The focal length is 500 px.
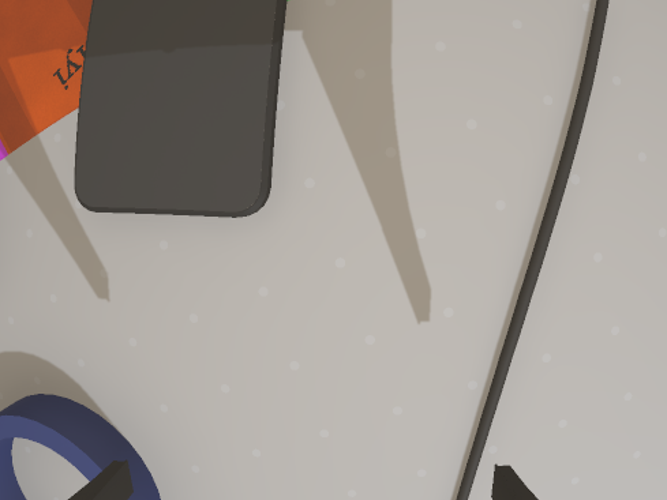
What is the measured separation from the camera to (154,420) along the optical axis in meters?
0.182

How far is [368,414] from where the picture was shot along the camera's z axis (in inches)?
6.78

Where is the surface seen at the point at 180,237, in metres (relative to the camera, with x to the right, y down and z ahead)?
(-0.054, -0.005, 0.172)

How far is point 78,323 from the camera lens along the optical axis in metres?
0.181

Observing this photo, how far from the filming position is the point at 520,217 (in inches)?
6.26

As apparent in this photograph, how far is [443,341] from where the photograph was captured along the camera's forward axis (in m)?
0.166

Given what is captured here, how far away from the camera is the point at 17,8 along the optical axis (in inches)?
6.67

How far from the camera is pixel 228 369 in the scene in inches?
6.92

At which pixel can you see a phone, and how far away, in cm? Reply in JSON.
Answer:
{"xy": [183, 71], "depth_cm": 15.7}

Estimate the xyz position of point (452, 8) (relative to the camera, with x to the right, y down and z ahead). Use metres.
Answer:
(0.039, -0.083, 0.153)

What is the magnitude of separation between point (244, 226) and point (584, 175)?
0.118 metres

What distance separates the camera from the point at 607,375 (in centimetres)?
16.1
